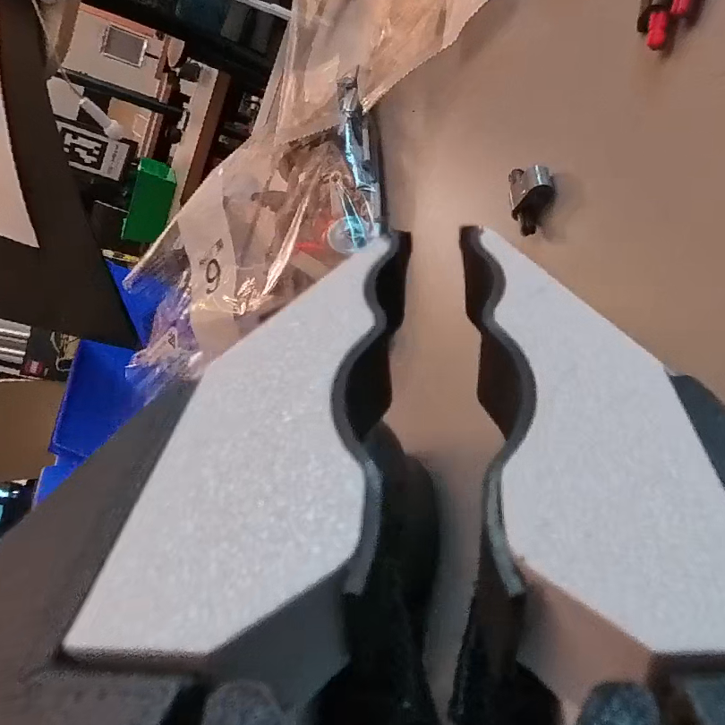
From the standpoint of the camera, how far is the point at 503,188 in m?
0.223

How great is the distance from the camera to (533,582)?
0.069 m

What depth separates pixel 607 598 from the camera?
0.219 feet

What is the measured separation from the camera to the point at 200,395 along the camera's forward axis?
0.095m

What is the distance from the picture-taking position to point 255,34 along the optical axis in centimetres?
136.7

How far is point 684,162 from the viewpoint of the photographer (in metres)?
0.150

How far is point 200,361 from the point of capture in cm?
38.8

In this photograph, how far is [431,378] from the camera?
243 mm

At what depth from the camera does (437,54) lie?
30.2 centimetres
